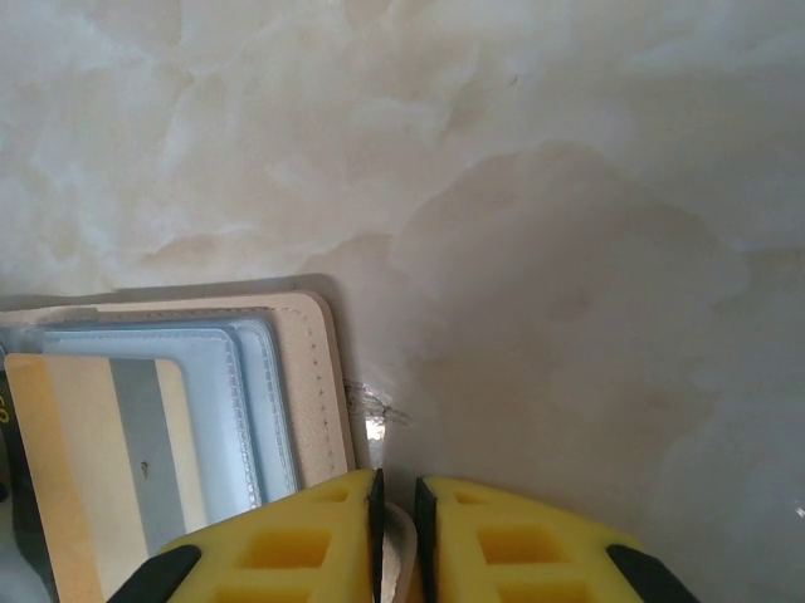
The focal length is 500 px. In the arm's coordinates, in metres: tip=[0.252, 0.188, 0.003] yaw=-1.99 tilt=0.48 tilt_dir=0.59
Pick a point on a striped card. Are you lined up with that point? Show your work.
Striped card: pixel (113, 466)
Going straight down, the gripper lands at: (406, 493)
Gap right in the picture: about -0.070 m
Gap up in the picture: about -0.005 m (as if seen from straight overhead; perspective puts the point's pixel above the landing spot)
Picture right, in the arm's axes = (cos(yaw), sin(yaw)) = (cos(-1.99), sin(-1.99)) = (-0.407, -0.913)
Picture up, in the arm's axes = (-sin(yaw), cos(yaw)) = (0.913, -0.407)
Move = gap right * picture right + gap up * picture up = -0.070 * (-0.407, -0.913) + (-0.005) * (0.913, -0.407) = (0.024, 0.066) m
New position = tip + move = (0.252, 0.188) + (0.024, 0.066) = (0.276, 0.254) m
Length of the move = sqrt(0.024^2 + 0.066^2) = 0.070 m
Lined up (within 0.02 m)? 0.070 >= 0.02, so no
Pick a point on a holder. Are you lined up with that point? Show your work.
Holder: pixel (308, 376)
Going straight down, the gripper lands at: (406, 493)
Gap right in the picture: about -0.017 m
Gap up in the picture: about 0.023 m
Picture right, in the arm's axes = (cos(yaw), sin(yaw)) = (cos(-1.99), sin(-1.99)) = (-0.407, -0.913)
Picture up, in the arm's axes = (-sin(yaw), cos(yaw)) = (0.913, -0.407)
Move = gap right * picture right + gap up * picture up = -0.017 * (-0.407, -0.913) + 0.023 * (0.913, -0.407) = (0.028, 0.006) m
New position = tip + move = (0.252, 0.188) + (0.028, 0.006) = (0.280, 0.194) m
Length of the move = sqrt(0.028^2 + 0.006^2) = 0.029 m
Lined up (within 0.02 m)? 0.029 >= 0.02, so no
